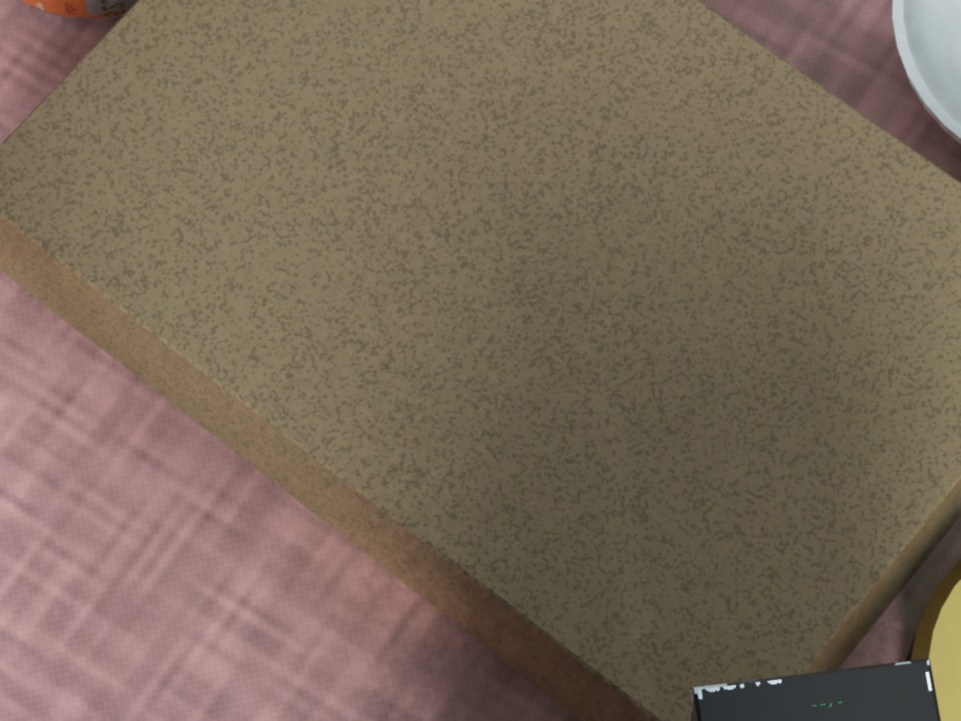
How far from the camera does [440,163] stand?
2.787ft

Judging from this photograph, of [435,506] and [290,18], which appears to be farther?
[290,18]

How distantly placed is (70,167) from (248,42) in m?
0.06

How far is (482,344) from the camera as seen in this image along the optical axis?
83.0 cm

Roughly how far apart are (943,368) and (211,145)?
0.20 m

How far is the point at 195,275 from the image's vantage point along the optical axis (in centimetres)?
83.9

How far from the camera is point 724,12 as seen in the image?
3.029 feet

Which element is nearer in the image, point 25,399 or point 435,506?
point 435,506

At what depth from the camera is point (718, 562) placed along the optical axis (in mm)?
807

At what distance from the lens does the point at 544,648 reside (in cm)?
81.1

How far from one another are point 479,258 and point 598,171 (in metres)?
0.04

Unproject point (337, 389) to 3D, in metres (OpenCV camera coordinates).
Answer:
(-0.036, 0.007, 0.826)

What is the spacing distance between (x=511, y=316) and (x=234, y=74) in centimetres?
10.1

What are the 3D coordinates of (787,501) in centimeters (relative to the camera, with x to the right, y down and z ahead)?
(7.7, 3.5, 81.2)

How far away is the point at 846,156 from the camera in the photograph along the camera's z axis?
847 mm

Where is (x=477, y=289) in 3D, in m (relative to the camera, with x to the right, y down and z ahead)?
(-0.001, -0.018, 0.836)

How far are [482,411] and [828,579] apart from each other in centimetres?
9.7

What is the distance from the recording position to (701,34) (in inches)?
33.93

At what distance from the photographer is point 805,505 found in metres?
0.81

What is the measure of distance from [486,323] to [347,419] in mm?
44
